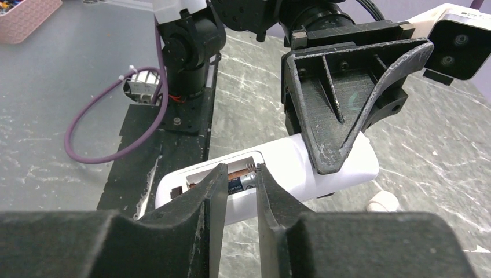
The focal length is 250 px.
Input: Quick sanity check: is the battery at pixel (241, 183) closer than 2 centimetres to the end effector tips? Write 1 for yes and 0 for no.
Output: 1
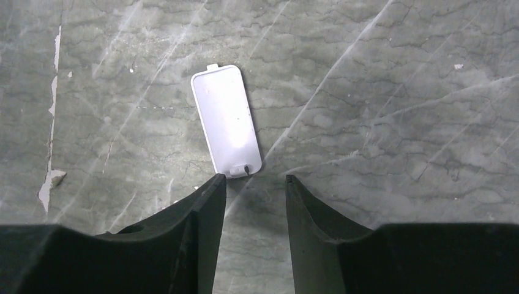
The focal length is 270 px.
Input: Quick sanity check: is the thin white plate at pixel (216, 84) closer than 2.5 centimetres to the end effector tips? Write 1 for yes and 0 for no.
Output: 0
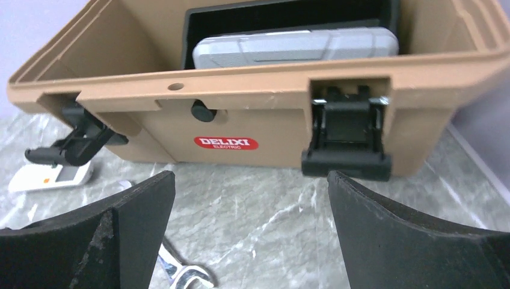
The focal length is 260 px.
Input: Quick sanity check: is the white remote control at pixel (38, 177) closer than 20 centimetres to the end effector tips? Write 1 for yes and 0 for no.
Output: 0
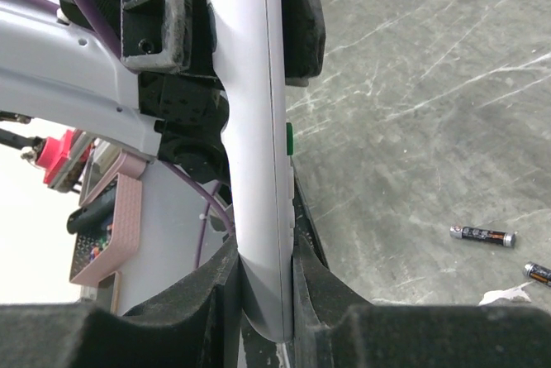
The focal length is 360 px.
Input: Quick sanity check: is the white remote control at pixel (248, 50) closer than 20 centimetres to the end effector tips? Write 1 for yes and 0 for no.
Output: 1
